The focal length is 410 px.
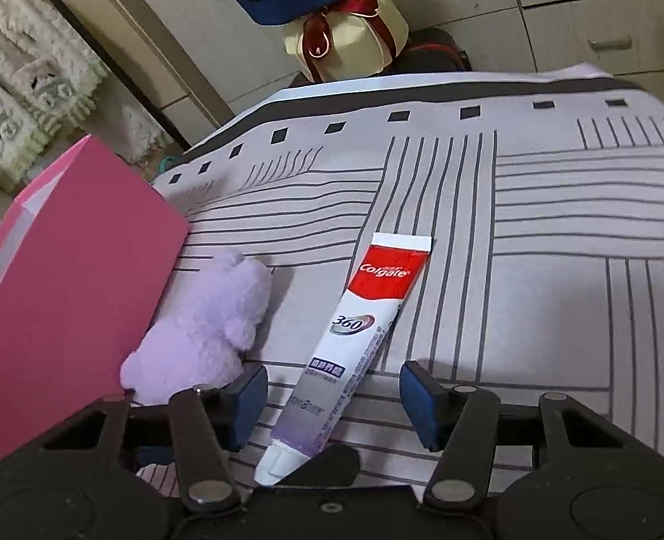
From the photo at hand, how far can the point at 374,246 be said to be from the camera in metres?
0.208

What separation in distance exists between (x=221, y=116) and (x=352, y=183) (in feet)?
3.388

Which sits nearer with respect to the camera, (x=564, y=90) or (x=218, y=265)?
(x=218, y=265)

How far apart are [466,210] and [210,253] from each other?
180mm

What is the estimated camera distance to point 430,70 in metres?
0.571

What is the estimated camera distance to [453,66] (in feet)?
1.918

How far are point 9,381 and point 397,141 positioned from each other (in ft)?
0.939

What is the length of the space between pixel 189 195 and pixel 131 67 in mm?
925

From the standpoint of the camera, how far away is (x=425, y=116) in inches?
10.98

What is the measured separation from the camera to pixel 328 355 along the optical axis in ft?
0.543

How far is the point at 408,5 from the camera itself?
0.661m

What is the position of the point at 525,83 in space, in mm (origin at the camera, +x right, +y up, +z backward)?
(150, 146, -273)

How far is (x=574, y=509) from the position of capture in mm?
45

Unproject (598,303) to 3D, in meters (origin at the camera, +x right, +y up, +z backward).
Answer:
(0.110, -0.013, -0.145)

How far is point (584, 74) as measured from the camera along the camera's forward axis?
0.843 ft

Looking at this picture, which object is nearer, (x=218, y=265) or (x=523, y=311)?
(x=523, y=311)

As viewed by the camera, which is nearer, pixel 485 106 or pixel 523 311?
pixel 523 311

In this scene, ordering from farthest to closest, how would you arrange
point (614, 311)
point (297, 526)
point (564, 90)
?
1. point (564, 90)
2. point (614, 311)
3. point (297, 526)

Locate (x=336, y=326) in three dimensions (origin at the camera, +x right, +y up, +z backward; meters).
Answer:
(0.002, -0.024, -0.176)

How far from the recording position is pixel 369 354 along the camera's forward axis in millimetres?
166

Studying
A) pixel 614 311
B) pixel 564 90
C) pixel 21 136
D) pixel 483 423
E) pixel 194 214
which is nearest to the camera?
pixel 483 423

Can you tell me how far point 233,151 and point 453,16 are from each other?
0.573m

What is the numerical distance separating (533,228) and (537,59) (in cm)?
72.4
